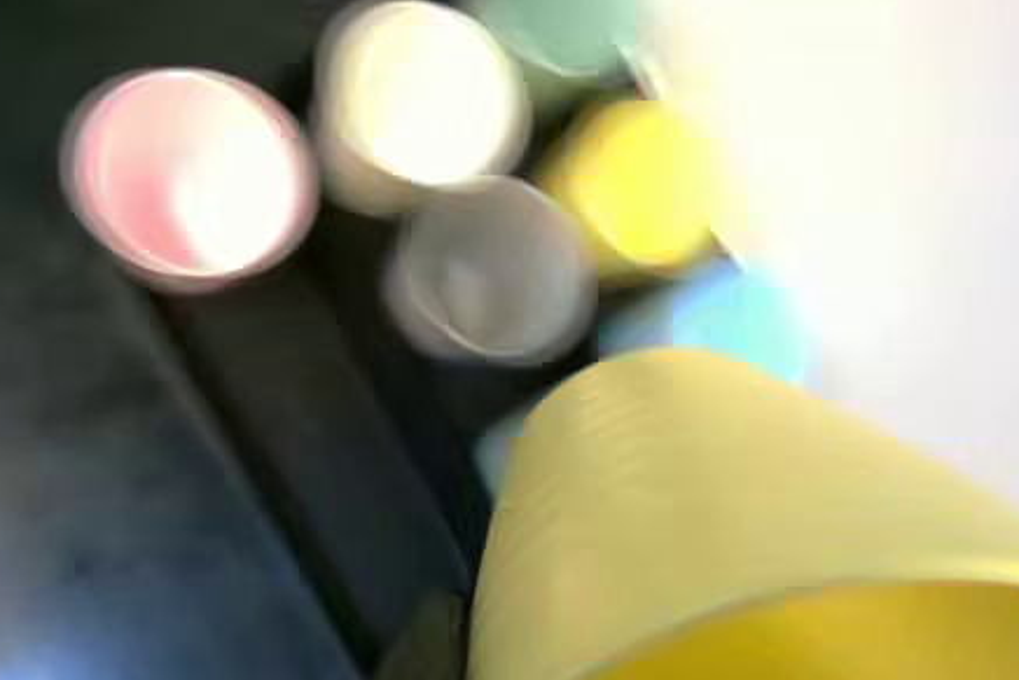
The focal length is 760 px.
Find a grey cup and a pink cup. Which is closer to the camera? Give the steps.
Grey cup: pixel (489, 269), depth: about 32.4 cm
Pink cup: pixel (188, 176), depth: about 28.8 cm
Comparison: 28.8 < 32.4
Closer: pink cup
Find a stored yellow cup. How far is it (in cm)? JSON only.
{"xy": [636, 176], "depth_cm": 33.9}
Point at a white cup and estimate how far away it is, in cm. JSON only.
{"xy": [421, 94], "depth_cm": 31.4}
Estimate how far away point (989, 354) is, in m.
0.31
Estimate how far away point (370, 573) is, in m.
0.36
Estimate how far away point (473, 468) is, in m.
0.35
